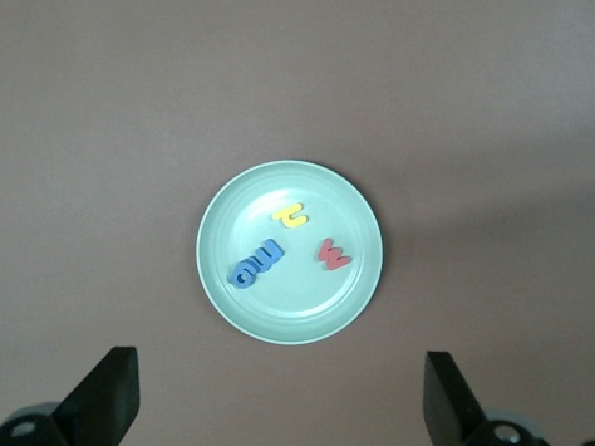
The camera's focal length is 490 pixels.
Q: how much further forward from the jaw tips to the green plate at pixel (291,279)
I need it in centimetres.
A: 37.5 cm
